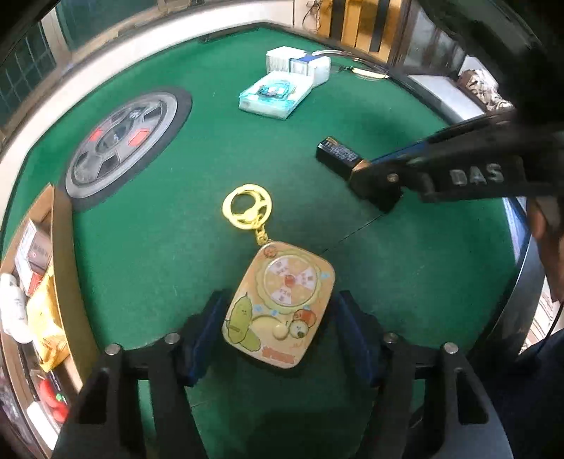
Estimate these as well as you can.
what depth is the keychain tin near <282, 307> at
It's about 9.5 centimeters away.

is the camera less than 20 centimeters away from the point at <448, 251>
yep

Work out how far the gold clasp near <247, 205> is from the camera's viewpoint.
Estimated at 13.9 centimeters.

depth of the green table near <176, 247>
That's 12.7 centimeters.

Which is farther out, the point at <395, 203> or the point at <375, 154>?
The point at <375, 154> is the farther one.

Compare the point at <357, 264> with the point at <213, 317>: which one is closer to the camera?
That's the point at <213, 317>.

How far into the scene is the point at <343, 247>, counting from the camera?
Somewhere near 12.7 centimeters.

